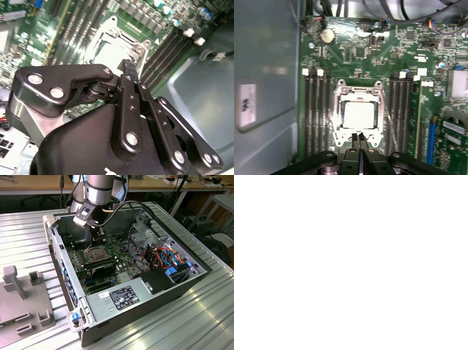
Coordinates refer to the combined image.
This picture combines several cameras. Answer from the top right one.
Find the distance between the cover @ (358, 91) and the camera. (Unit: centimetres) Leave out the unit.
21.2
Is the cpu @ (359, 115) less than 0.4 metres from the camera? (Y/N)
Y
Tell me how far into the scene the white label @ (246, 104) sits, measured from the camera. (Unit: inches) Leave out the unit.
4.1
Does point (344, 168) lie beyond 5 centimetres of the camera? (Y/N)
Y
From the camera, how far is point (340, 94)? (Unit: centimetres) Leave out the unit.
21.2
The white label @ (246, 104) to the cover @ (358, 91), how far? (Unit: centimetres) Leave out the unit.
13.9
